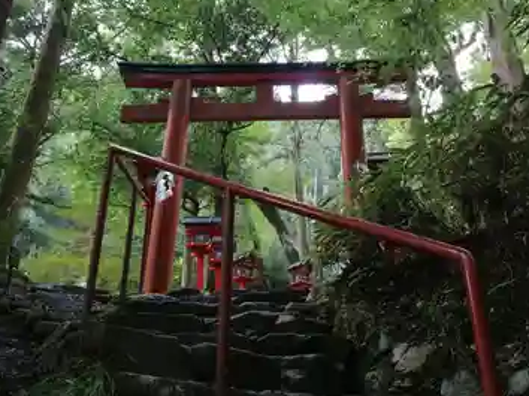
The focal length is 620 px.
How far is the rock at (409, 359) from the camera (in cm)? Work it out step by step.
Edge pixels: (392, 350), (433, 350)
Actual size ≈ 22.2 cm
Apparent size = 433 - 392 = 41 px
Depth = focal length × actual size / apparent size = 620 × 22.2 / 41 = 335.7 cm
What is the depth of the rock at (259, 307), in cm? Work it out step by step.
Edge pixels: (232, 307), (280, 306)
Actual size ≈ 37.1 cm
Apparent size = √((280 - 232)² + (307 - 306)²) = 48 px
Depth = focal length × actual size / apparent size = 620 × 37.1 / 48 = 479.2 cm
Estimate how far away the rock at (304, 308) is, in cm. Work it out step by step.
Edge pixels: (285, 308), (320, 310)
Actual size ≈ 25.5 cm
Apparent size = √((320 - 285)² + (310 - 308)²) = 35 px
Depth = focal length × actual size / apparent size = 620 × 25.5 / 35 = 451.7 cm
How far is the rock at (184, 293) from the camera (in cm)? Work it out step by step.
Edge pixels: (167, 293), (199, 291)
Actual size ≈ 31.2 cm
Apparent size = √((199 - 167)² + (293 - 291)²) = 32 px
Depth = focal length × actual size / apparent size = 620 × 31.2 / 32 = 604.5 cm
